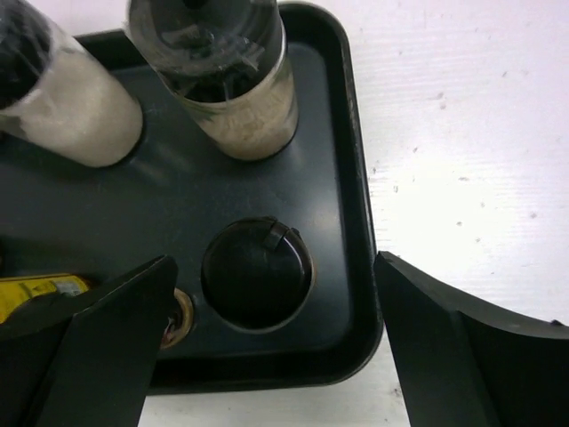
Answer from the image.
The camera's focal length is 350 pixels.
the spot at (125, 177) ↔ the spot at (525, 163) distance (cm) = 27.0
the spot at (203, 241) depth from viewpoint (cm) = 23.4
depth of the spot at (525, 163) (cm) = 22.3
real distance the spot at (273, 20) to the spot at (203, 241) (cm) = 14.4
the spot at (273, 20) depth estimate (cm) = 13.9
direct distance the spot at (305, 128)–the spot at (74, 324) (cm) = 19.2
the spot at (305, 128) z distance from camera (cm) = 24.0
